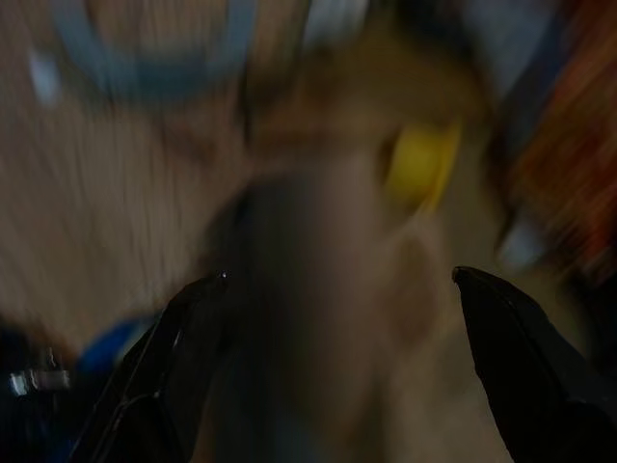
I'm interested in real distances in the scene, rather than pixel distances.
distance from pixel (586, 399) to pixel (491, 287)? about 3.2 centimeters
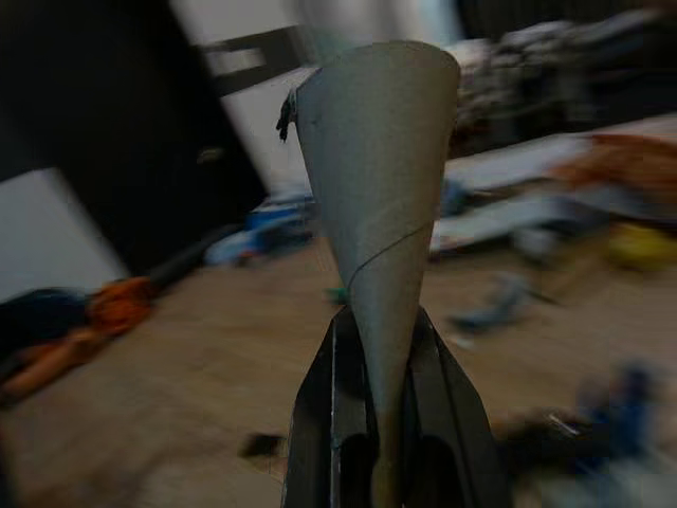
distance from pixel (261, 460) to pixel (419, 88)? about 32.0 centimeters
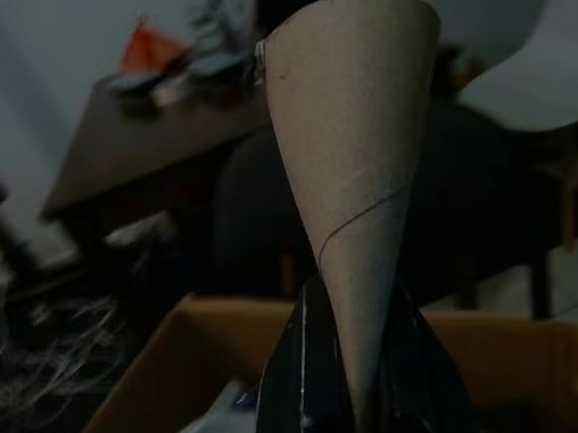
distance from pixel (213, 83) to pixel (345, 217)? about 91.8 centimeters
